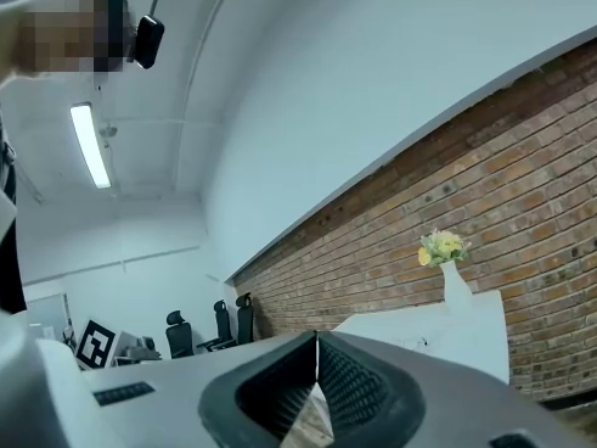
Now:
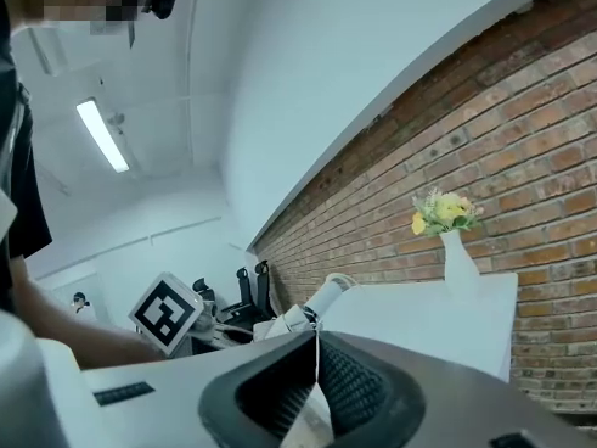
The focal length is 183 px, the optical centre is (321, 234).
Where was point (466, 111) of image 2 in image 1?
[456, 166]
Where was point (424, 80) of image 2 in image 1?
[423, 140]
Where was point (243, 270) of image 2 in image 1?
[221, 303]
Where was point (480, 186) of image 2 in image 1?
[466, 225]
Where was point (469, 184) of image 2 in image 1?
[458, 223]
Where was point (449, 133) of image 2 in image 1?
[441, 183]
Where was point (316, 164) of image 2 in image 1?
[321, 203]
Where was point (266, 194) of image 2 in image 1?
[260, 226]
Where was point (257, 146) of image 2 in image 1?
[252, 179]
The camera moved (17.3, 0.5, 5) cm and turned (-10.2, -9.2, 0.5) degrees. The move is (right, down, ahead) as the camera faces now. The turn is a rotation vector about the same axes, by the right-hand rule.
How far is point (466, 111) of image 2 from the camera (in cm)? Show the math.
Same point in image 1: (456, 166)
Lens distortion: too large to triangulate
Estimated depth ≈ 39.9 cm
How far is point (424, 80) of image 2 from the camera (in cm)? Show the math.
Same point in image 1: (423, 140)
Lens distortion: too large to triangulate
Estimated depth ≈ 45.4 cm
